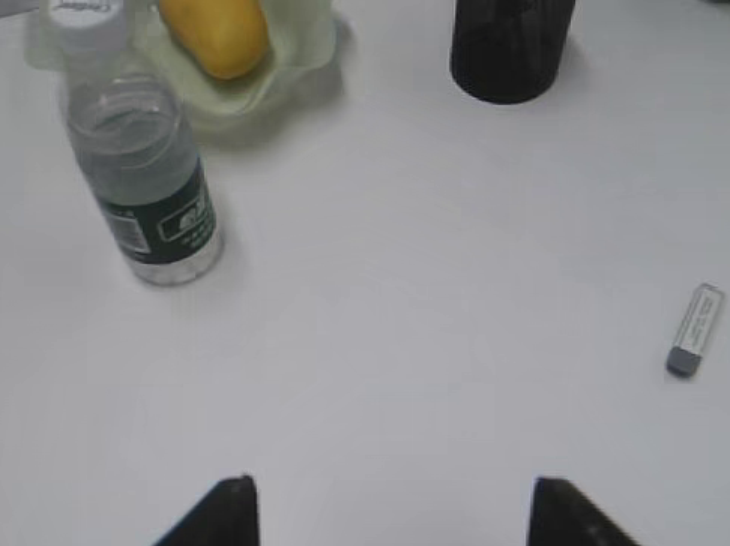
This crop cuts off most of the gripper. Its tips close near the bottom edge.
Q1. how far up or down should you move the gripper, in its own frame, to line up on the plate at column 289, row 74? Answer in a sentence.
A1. In the gripper frame, the vertical correction needed to align with the plate at column 289, row 74 is 2.3 inches up.

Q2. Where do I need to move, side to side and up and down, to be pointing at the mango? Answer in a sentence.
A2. In the wrist camera view, aligning the jaws with the mango takes a move of 4.3 inches to the left and 3.3 inches up.

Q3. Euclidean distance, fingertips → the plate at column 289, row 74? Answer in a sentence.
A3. Right now, the plate is 16.2 inches from the gripper tips.

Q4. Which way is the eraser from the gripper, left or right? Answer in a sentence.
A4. The eraser is positioned to the gripper's right.

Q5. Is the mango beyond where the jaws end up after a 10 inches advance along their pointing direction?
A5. Yep.

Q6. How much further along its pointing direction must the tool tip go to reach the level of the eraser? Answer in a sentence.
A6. Measured along the approach axis, the fingertips are short of the eraser by 11.3 inches.

